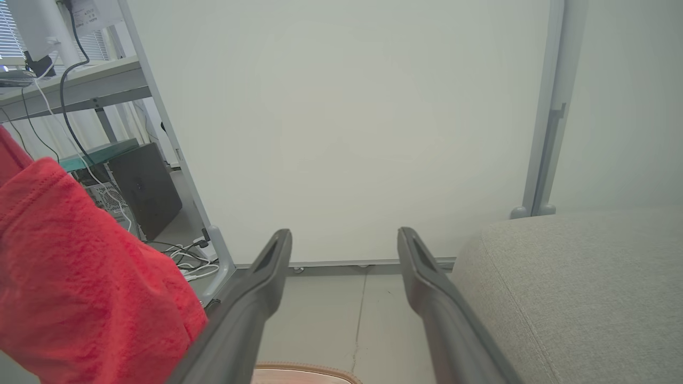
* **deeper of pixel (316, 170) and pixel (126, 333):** Pixel (316, 170).
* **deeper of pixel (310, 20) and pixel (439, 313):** Pixel (310, 20).
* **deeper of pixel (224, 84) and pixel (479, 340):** Pixel (224, 84).
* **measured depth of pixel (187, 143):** 76.0 cm.
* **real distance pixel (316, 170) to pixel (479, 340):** 71.3 cm.
